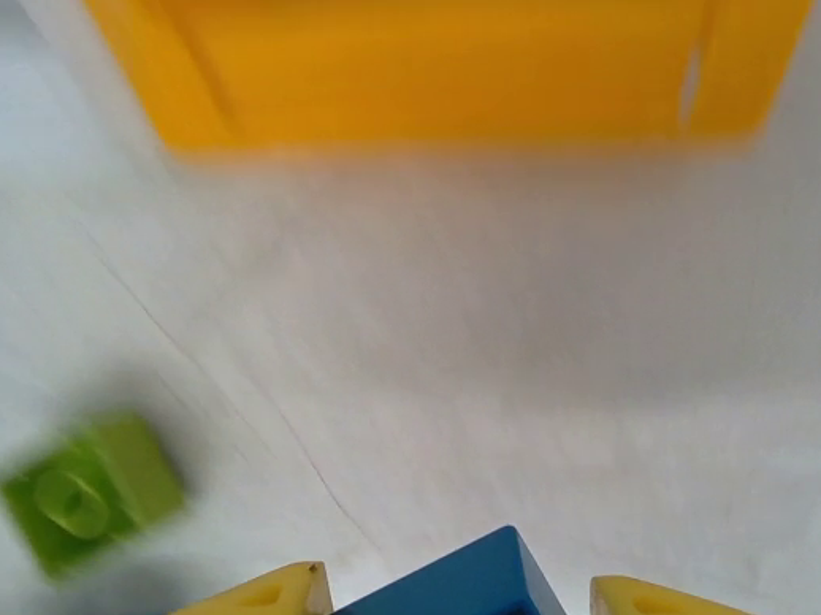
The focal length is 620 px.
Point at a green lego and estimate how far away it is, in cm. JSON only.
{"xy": [87, 495], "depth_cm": 15.1}
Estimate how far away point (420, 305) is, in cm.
15.8
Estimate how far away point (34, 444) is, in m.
0.173
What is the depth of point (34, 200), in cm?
16.7
